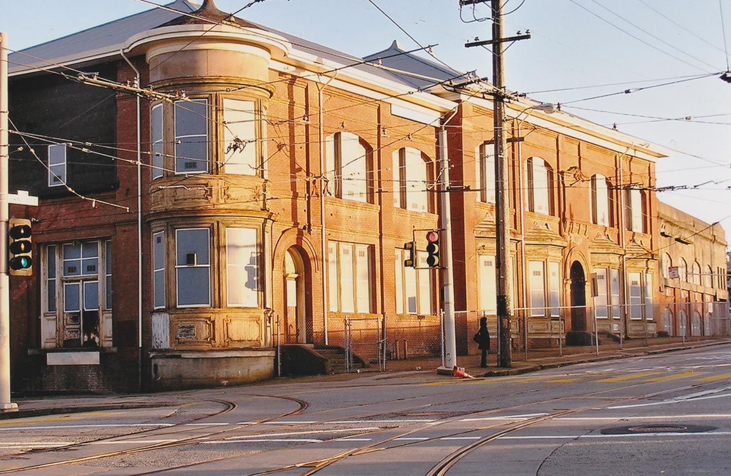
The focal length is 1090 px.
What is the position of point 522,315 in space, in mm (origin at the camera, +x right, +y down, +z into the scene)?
(6360, 3148, 44219)

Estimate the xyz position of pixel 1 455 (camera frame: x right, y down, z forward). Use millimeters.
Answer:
(-4839, 2887, 14547)

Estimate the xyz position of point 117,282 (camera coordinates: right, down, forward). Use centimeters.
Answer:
(-758, 137, 3341)

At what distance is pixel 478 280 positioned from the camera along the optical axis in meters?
42.4

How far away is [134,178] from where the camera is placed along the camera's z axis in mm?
33031

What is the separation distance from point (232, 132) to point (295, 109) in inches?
131

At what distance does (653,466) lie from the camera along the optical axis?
11.5 meters

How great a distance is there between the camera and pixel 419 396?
22.2m

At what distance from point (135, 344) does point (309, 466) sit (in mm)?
21198

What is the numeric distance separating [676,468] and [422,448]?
3.44 m

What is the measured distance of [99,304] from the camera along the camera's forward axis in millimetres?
34094

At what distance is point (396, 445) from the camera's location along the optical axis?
14.0 m

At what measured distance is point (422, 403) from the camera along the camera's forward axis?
2058cm

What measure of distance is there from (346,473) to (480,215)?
3176 centimetres

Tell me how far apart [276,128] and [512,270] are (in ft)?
49.0

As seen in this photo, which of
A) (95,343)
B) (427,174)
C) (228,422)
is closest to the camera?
(228,422)

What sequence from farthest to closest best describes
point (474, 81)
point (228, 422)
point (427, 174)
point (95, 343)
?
point (427, 174), point (95, 343), point (474, 81), point (228, 422)

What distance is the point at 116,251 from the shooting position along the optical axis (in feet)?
110

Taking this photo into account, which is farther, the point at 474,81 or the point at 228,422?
the point at 474,81

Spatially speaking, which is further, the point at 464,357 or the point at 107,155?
the point at 464,357

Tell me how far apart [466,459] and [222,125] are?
20540 millimetres

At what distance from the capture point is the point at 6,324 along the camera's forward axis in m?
22.4

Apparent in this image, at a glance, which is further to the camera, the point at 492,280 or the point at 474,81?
the point at 492,280
